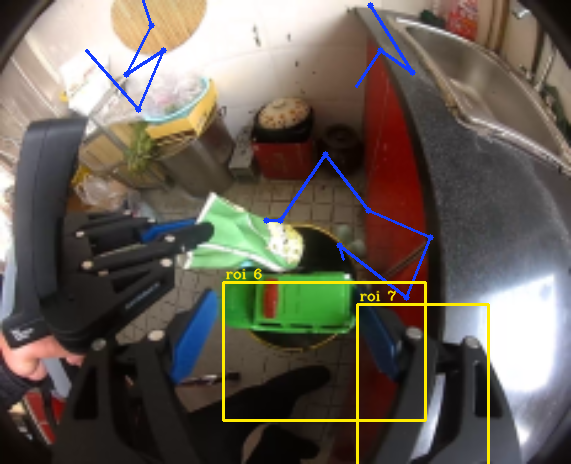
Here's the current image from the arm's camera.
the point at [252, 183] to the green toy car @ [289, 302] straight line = 107 centimetres
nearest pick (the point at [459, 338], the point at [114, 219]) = the point at [459, 338]
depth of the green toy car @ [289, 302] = 11 centimetres
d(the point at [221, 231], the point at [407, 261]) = 28 centimetres
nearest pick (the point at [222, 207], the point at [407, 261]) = the point at [222, 207]
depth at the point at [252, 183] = 112 centimetres
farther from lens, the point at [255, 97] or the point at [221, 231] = the point at [255, 97]
